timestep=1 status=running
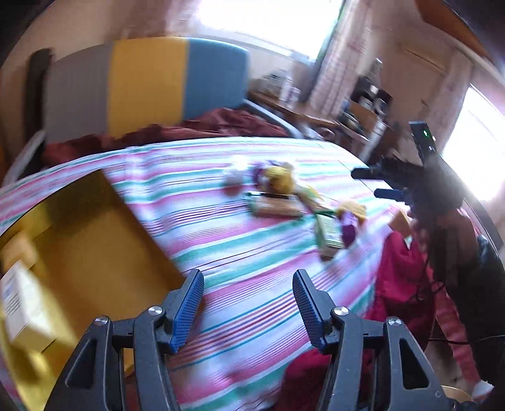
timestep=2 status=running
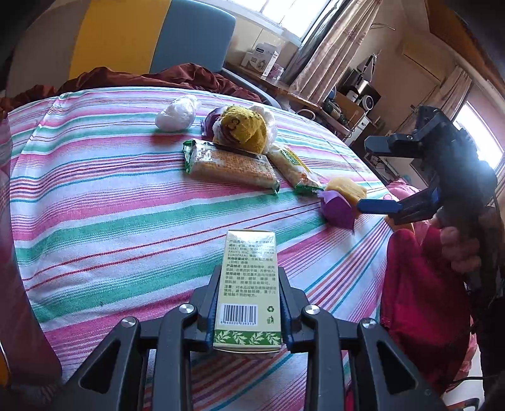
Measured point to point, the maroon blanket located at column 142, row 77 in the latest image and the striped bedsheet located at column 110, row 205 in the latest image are 365 mm apart.
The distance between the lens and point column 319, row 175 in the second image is 325 mm.
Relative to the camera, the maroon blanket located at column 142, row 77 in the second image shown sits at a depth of 289 mm.
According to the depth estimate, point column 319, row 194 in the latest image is 249 mm from the camera.
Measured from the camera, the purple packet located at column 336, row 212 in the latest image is 219 mm away.
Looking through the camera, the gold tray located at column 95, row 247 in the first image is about 209 mm away.
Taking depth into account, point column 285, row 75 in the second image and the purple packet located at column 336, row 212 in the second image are 1660 mm apart.
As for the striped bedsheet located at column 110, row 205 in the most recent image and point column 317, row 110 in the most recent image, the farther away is point column 317, row 110 in the most recent image.
